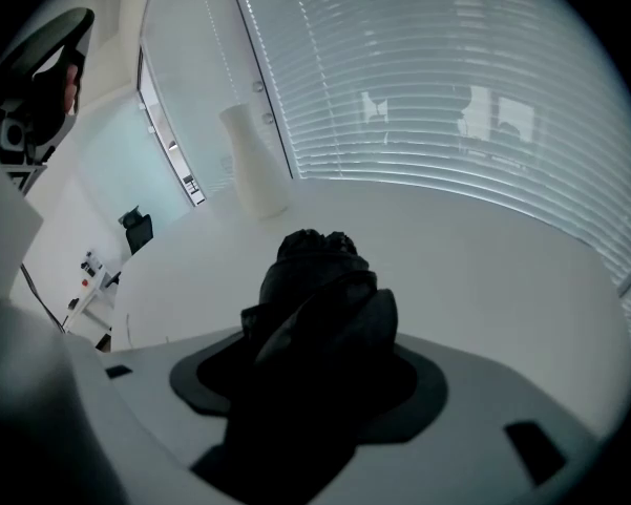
- How much distance separates the camera from point column 197, row 150?
- 73.9 cm
- How far back from the lens is point column 339, row 132?
- 32.2 cm
- From this vantage point, how far off is point column 393, row 247?
- 18.2 cm
- So how far away from us is point column 400, row 161 in this picture?
- 28.0 cm
- How far away does point column 273, row 249 sit from the point where this was shot?
- 23.1 cm
- Q: distance between point column 197, row 150 and point column 400, row 161?
- 109.9 cm
- At what distance from the camera does point column 408, row 143 appear?
- 25.0 cm
- Judging from the image, how far is point column 408, row 143 from point column 339, row 132?
- 16.2 cm
